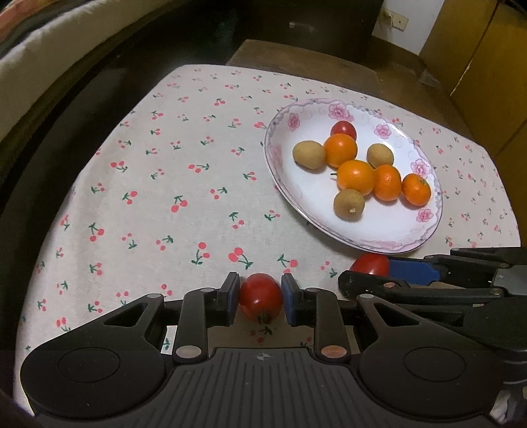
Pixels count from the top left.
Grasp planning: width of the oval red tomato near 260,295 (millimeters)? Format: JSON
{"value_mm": 28}
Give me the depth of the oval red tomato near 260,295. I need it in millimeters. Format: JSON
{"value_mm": 136}
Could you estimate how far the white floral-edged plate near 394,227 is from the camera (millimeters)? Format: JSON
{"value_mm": 205}
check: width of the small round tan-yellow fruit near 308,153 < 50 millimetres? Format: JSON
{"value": true}
